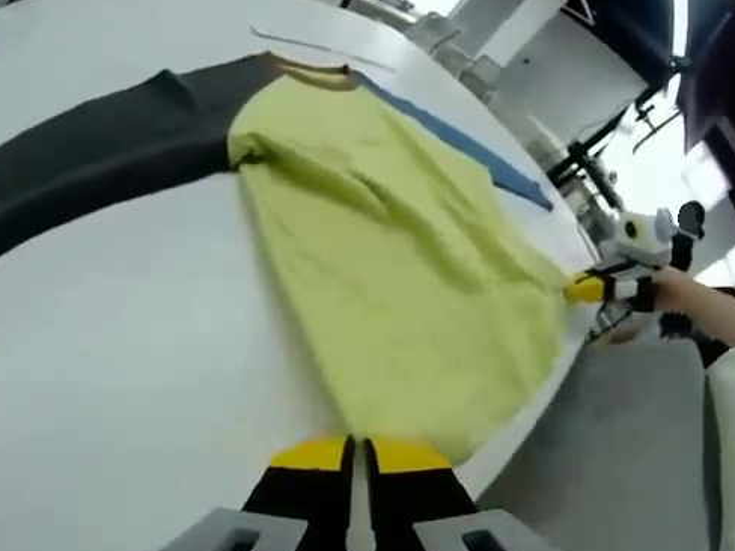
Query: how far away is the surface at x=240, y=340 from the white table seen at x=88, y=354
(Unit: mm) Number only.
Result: 73
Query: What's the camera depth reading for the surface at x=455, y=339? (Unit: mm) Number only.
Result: 193
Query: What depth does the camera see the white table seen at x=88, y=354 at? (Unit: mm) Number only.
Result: 93
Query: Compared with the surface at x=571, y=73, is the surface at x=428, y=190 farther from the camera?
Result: no
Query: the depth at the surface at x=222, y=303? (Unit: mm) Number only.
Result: 141
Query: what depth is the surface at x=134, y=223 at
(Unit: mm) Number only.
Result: 134
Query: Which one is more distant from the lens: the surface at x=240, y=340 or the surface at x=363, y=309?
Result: surface at x=363, y=309
